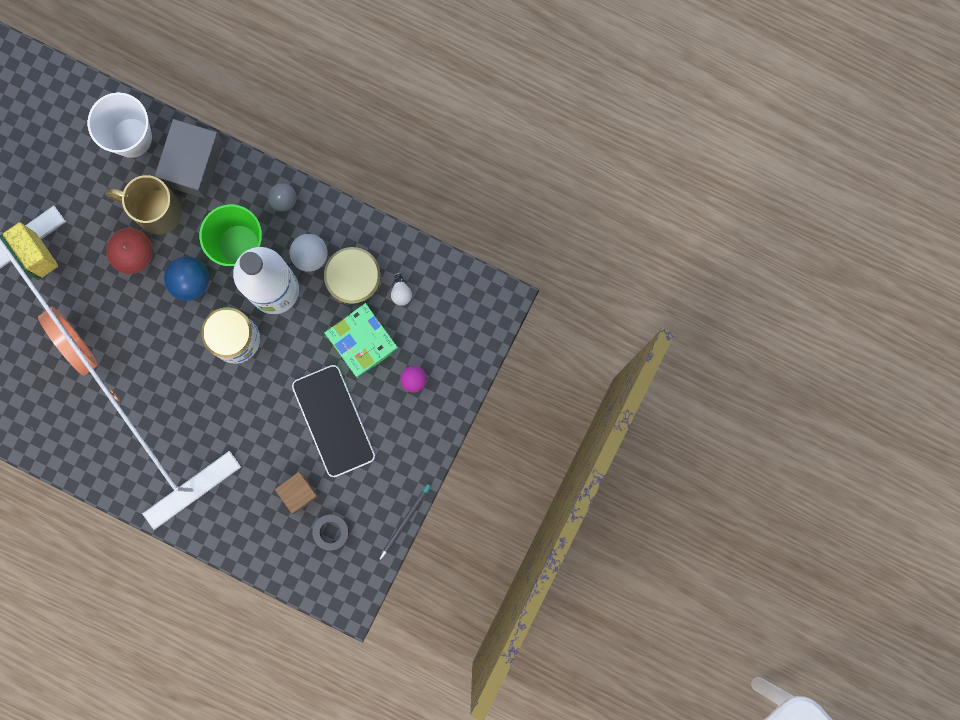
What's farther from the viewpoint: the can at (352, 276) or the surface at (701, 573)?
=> the surface at (701, 573)
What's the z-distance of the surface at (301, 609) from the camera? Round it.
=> 9 ft
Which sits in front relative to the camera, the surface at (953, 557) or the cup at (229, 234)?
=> the cup at (229, 234)
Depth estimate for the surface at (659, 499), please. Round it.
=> 12 ft
